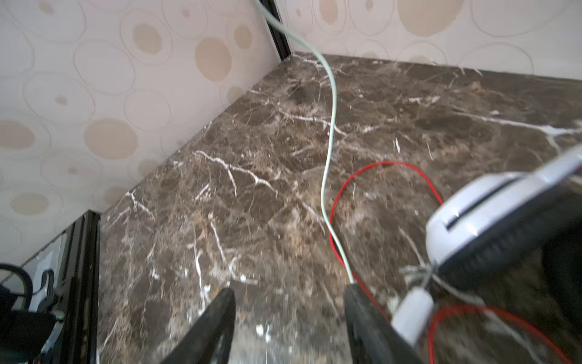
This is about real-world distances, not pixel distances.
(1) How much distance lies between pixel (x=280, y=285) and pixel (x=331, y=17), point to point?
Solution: They're about 21.6 inches apart.
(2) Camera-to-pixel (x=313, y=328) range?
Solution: I'd estimate 8.5 inches.
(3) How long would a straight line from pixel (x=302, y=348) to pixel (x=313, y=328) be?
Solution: 0.8 inches or so.
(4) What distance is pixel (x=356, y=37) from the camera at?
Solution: It's about 18.5 inches away.
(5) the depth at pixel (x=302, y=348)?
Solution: It's about 8.2 inches away.
